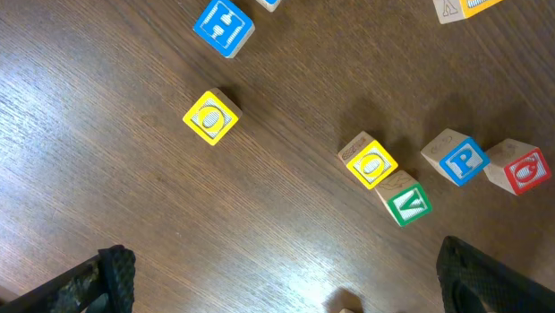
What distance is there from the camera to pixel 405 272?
292 millimetres

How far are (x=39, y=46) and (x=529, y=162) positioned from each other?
0.393 m

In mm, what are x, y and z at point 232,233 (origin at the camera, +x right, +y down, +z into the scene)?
(-43, 74, 277)

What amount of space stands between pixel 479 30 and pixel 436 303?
266mm

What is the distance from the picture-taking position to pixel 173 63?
230 millimetres

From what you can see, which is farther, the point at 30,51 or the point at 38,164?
the point at 38,164

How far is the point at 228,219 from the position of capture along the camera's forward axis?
27.3cm

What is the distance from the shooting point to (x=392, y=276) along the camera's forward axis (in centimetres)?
29.4

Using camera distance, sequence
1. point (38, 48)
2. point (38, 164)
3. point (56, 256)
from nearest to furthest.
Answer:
point (38, 48)
point (38, 164)
point (56, 256)

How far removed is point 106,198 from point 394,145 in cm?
26.4

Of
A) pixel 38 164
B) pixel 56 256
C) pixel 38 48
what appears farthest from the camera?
pixel 56 256

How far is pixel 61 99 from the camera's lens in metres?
0.237

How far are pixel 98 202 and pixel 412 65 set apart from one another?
29.8 cm

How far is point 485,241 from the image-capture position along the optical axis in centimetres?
28.2

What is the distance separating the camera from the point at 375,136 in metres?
0.249

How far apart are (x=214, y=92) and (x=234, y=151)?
5.8 centimetres

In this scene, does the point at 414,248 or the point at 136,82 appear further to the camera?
the point at 414,248

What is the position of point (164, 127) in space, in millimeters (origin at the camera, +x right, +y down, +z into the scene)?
(-96, -24, 246)

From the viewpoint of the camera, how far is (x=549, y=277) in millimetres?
296

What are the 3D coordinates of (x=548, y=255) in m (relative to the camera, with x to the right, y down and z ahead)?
(0.270, 0.098, 0.288)

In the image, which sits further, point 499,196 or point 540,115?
point 499,196

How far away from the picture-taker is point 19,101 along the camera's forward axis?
238mm

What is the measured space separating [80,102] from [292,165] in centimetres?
18.5
